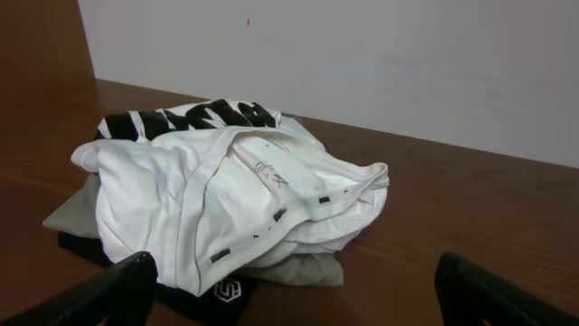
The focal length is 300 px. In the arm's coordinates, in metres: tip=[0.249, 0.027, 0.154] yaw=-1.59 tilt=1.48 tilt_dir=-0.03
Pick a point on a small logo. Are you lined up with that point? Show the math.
Small logo: pixel (222, 292)
Spot straight below the gripper: below the image
Gap right in the image ≈ -0.037 m
Gap up in the image ≈ 0.084 m
Image right, in the arm's axes = (cos(yaw), sin(yaw)) = (cos(-1.59), sin(-1.59)) = (-0.019, -1.000)
Image up, in the arm's axes = (-sin(yaw), cos(yaw)) = (1.000, -0.019)
Move = gap right × image right + gap up × image up = -0.037 × (-0.019, -1.000) + 0.084 × (1.000, -0.019) = (0.085, 0.035) m
Goal = tip + move = (0.249, 0.027) + (0.085, 0.035) = (0.334, 0.062) m
Length of the move = √(0.085² + 0.035²) = 0.092 m
Lined up (within 0.02 m)? 0.092 ≥ 0.02, so no
